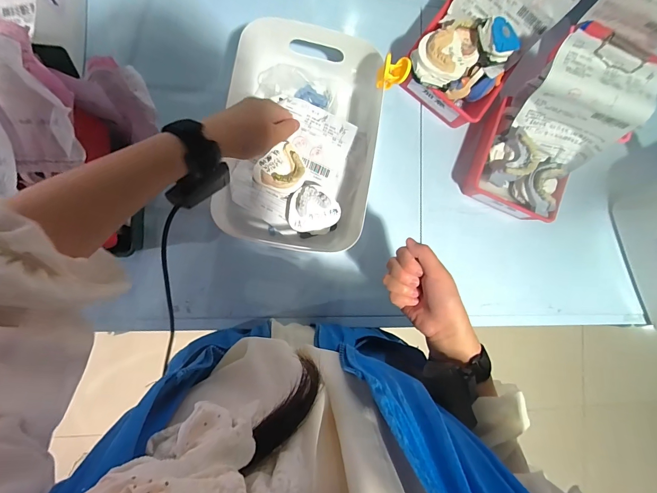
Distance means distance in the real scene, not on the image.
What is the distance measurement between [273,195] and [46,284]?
1.121 feet

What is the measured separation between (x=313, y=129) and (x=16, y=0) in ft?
1.513

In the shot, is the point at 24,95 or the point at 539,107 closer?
the point at 24,95

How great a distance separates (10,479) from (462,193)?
634 mm

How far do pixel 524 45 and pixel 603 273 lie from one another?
43.8 cm

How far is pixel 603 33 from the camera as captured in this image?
43.4cm

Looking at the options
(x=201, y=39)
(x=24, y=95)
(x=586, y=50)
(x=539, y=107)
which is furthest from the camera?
(x=201, y=39)

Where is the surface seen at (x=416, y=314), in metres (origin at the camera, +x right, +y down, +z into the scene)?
(0.107, 0.083, 0.403)

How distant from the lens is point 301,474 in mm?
175

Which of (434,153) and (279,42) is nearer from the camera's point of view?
(279,42)

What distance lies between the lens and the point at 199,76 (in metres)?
0.563

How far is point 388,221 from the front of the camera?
58.2 cm

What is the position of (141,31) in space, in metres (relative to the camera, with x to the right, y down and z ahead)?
(-0.300, -0.346, 0.551)

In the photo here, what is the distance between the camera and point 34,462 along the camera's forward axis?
7.77 inches

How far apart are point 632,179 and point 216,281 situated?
904 mm

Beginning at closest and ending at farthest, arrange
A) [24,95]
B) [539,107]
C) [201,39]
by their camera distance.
[24,95]
[539,107]
[201,39]

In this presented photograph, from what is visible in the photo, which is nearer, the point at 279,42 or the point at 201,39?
the point at 279,42

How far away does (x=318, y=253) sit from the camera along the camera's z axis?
1.868ft

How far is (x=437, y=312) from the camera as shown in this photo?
1.239 feet

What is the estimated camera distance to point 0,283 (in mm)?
217

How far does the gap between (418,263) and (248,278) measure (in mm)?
287

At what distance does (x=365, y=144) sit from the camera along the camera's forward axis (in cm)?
52.2

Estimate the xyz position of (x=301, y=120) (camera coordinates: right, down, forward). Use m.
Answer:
(-0.043, -0.204, 0.550)
